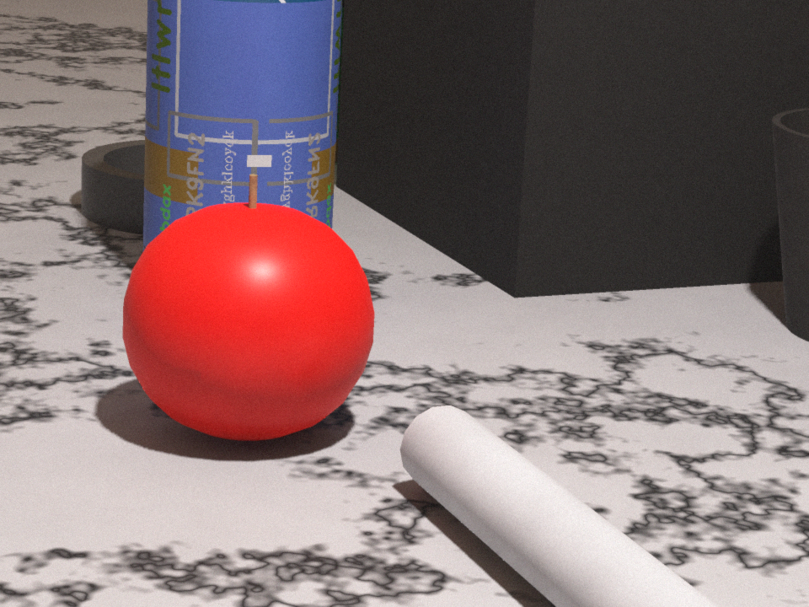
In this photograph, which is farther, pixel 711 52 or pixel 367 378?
pixel 711 52

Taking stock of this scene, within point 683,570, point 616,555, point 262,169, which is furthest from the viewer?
point 262,169

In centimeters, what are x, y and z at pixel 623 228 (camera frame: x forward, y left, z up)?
(81.8, -8.8, 3.0)

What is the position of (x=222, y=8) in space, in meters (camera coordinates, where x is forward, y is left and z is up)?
(0.745, 0.067, 0.108)

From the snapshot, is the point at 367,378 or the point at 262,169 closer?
the point at 367,378

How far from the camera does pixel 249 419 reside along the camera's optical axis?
606 millimetres

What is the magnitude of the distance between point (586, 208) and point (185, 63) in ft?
0.556

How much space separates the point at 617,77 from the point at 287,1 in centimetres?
13.7

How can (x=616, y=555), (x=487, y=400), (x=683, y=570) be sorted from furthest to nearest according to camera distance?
1. (x=487, y=400)
2. (x=683, y=570)
3. (x=616, y=555)

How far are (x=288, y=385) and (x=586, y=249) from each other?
24.2 centimetres

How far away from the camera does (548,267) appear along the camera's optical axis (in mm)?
809

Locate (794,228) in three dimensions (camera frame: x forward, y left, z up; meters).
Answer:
(0.760, -0.145, 0.028)

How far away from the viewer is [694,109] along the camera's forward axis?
2.675 feet

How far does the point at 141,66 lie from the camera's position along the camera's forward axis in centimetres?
128.9

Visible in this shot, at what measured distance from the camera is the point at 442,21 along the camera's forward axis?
33.69 inches

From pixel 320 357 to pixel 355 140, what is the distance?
36.6cm

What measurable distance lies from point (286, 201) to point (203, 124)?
0.141 ft

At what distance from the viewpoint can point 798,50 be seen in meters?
0.826

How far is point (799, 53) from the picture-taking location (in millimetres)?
827

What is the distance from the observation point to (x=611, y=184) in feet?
2.657

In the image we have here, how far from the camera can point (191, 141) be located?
76.2 cm

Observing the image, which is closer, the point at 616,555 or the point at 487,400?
the point at 616,555
